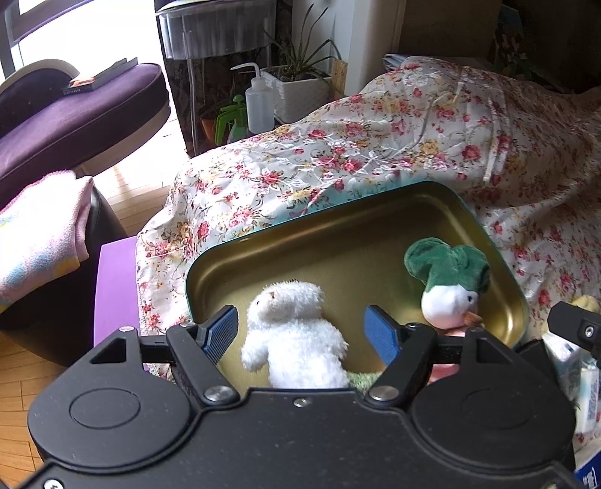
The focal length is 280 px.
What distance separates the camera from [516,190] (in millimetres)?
306

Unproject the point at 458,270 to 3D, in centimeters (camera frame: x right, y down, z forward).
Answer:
(13.6, 2.3, 21.7)

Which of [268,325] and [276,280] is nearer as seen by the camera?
[268,325]

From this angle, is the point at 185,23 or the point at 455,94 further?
the point at 185,23

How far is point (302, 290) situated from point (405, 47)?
1.626ft

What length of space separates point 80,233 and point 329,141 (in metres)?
0.412

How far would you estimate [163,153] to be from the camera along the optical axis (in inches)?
42.17

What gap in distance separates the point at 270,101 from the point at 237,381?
0.556 meters

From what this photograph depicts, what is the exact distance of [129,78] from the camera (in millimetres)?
595

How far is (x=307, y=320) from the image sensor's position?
0.657 ft

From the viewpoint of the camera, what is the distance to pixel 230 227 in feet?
0.964

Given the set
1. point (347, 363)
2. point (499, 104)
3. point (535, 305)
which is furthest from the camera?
point (499, 104)

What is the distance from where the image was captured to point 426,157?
34.6 cm

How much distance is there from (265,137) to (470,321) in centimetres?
36.6

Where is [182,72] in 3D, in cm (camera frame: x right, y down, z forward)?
(-40.7, -58.2, 75.3)

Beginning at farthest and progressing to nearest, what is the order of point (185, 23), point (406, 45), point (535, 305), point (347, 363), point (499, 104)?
point (185, 23)
point (406, 45)
point (499, 104)
point (535, 305)
point (347, 363)

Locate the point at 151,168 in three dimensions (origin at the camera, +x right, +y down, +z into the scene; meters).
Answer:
(-0.652, -0.326, 1.047)

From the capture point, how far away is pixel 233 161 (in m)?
0.367

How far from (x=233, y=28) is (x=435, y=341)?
0.749 metres

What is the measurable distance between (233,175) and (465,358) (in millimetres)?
335

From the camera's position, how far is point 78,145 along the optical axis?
18.98 inches

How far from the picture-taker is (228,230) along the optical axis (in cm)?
29.4

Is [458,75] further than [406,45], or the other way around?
[406,45]
